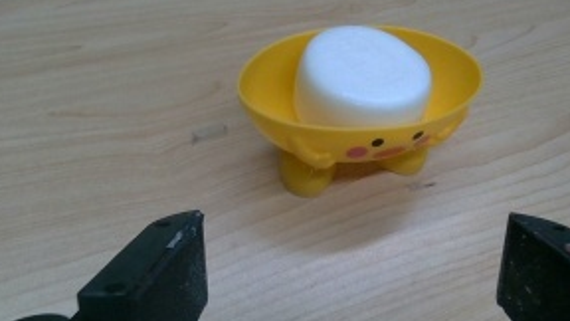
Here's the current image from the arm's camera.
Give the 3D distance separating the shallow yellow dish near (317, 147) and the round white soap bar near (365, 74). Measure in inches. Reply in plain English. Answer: Measured point to point, the shallow yellow dish near (317, 147) and the round white soap bar near (365, 74) are 1.6 inches apart.
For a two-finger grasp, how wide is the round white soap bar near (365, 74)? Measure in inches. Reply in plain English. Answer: The real-world width of the round white soap bar near (365, 74) is close to 2.4 inches.
